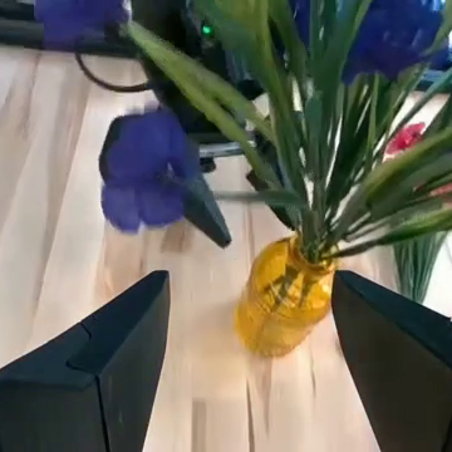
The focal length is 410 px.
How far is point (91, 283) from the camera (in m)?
0.36
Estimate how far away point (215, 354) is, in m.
0.34
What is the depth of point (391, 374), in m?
0.08
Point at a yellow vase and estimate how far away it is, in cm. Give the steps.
Location: (284, 303)
Edge pixels: (249, 279), (318, 321)
Size in pixels = sqrt((318 - 249)^2 + (321 - 279)^2) = 81 px
Actual size ≈ 5.3 cm
Depth = focal length * actual size / size in pixels = 410 * 5.3 / 81 = 26.8 cm
